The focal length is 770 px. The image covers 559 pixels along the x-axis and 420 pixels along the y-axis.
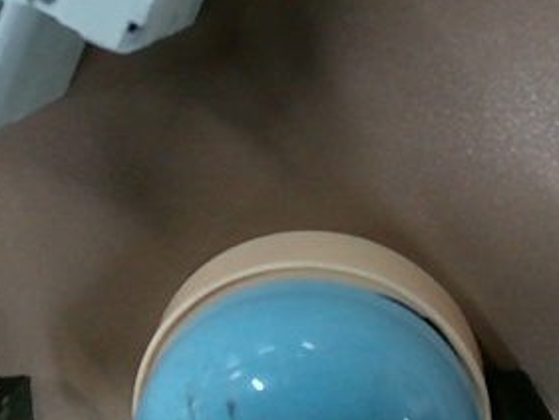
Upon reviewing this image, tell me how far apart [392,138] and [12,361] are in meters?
0.086

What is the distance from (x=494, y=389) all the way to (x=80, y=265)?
0.079m

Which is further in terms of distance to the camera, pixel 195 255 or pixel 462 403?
pixel 195 255

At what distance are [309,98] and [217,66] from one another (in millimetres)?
17

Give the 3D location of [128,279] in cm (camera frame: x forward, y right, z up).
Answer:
(14.7, -2.8, -1.2)

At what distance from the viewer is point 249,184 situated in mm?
138

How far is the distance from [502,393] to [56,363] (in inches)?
3.31

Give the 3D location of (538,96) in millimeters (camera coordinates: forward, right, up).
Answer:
(126, 43, 19)

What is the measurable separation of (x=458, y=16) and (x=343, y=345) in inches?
2.19

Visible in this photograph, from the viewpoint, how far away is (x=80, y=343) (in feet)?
0.502

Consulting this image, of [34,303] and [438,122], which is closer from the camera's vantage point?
[438,122]

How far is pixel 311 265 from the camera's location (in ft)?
0.424

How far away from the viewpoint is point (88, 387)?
6.14 inches

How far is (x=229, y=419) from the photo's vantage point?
0.115 metres

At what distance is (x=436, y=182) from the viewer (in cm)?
13.4

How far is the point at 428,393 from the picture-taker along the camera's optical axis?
0.116 m

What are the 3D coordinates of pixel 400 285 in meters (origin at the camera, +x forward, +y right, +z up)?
(0.128, 0.020, -0.012)

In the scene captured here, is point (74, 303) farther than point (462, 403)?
Yes

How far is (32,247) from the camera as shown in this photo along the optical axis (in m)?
0.148

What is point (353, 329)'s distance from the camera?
4.61 inches

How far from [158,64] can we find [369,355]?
0.060m
